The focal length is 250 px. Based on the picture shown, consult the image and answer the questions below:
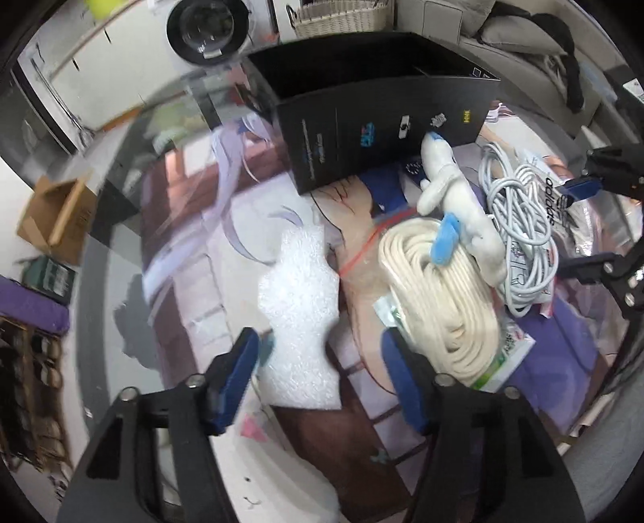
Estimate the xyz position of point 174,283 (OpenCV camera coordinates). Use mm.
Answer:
(-98, 11, 144)

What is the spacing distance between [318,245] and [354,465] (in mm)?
122

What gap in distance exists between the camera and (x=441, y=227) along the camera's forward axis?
0.117 m

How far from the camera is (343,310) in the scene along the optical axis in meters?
0.133

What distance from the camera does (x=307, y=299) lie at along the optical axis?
113 millimetres

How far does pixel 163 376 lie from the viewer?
0.397 feet

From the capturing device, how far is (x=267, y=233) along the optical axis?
0.154 meters

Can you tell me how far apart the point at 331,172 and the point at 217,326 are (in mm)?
117

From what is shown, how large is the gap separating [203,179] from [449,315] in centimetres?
19.6

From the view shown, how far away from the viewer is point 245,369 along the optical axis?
0.278 feet

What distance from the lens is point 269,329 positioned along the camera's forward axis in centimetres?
12.7

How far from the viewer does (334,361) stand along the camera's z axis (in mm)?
124

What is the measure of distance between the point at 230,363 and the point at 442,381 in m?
0.072

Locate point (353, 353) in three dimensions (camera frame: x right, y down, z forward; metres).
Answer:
(0.017, 0.045, 0.125)

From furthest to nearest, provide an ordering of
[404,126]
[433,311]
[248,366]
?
[404,126], [433,311], [248,366]

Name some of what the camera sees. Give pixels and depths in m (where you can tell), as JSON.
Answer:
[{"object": "wicker basket", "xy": [338, 15]}, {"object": "washing machine", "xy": [209, 31]}, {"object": "black box", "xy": [382, 100], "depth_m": 0.107}, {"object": "sofa", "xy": [535, 36]}, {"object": "cardboard box", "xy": [56, 217]}, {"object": "white plush toy", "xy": [455, 200], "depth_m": 0.117}]

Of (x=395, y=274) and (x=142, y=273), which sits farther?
(x=142, y=273)

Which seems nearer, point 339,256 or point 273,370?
point 273,370
